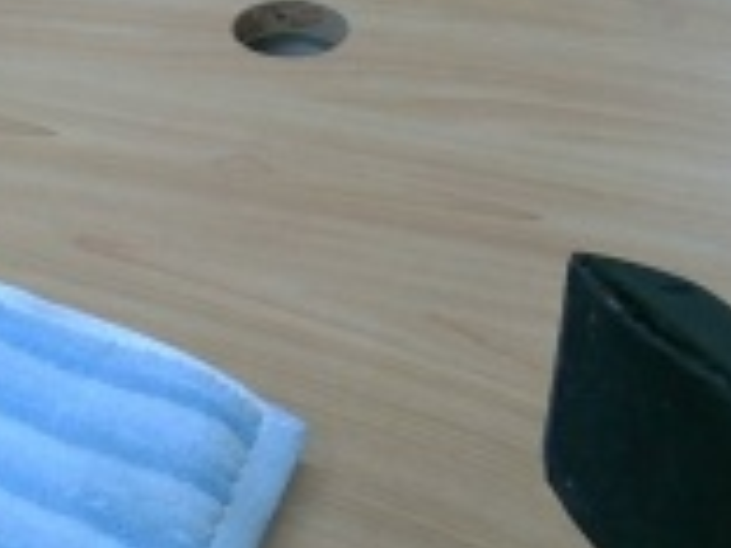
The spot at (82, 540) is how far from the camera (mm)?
about 227mm
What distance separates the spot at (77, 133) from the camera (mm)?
about 370mm
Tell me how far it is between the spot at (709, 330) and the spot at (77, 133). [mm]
about 318mm
